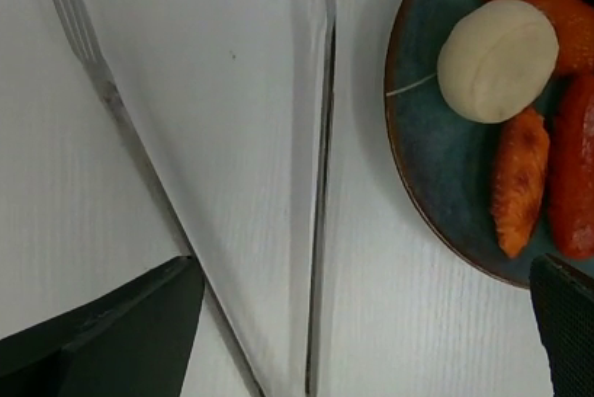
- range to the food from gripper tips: 7.2 inches
